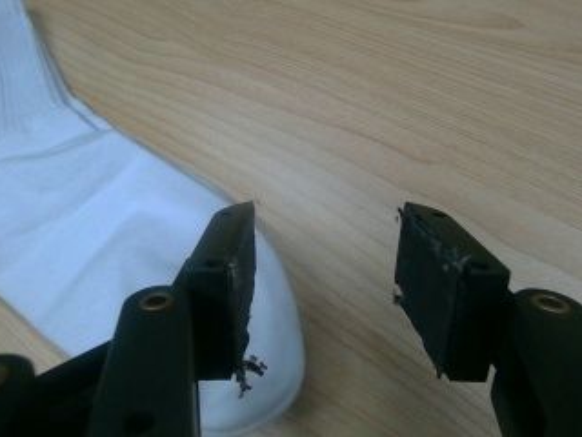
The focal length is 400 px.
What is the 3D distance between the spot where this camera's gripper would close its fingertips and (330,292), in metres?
0.045

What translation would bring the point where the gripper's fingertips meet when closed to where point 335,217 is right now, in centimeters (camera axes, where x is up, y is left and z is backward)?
(0.7, -1.0, -5.1)

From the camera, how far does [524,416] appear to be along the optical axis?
0.179ft

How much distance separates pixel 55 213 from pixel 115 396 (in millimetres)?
150

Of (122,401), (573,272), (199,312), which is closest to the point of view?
(122,401)

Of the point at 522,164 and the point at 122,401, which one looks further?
the point at 522,164

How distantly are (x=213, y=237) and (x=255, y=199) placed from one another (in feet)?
0.287

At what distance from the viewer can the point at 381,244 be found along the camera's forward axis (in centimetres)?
15.7

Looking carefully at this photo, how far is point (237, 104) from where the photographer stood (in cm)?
19.3

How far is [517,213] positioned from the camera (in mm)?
156

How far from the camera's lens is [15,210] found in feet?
0.586

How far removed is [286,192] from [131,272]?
71 millimetres

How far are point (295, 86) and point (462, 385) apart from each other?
147mm

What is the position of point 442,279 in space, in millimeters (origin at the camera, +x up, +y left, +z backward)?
(-12, -29, -76)

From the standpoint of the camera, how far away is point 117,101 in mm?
203

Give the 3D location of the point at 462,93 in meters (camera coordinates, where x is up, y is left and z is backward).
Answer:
(0.058, -0.080, -0.183)

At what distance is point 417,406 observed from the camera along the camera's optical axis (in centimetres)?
13.2

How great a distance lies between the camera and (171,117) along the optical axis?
194 millimetres

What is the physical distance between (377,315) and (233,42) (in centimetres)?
15.9

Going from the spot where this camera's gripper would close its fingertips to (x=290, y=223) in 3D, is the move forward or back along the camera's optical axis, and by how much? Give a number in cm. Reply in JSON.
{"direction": "forward", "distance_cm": 5.2}

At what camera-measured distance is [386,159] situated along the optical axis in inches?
6.79

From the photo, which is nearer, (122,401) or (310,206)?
(122,401)

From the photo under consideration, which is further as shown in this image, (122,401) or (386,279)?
(386,279)

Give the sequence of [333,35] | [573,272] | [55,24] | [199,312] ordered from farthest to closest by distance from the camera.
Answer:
[55,24] > [333,35] > [573,272] > [199,312]

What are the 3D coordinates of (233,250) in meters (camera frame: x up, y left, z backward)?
(-0.006, 0.011, -0.079)

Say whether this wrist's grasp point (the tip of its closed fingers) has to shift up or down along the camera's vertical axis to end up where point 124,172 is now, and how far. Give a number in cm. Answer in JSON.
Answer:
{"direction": "up", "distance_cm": 2.7}

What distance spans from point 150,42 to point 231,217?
0.560 ft
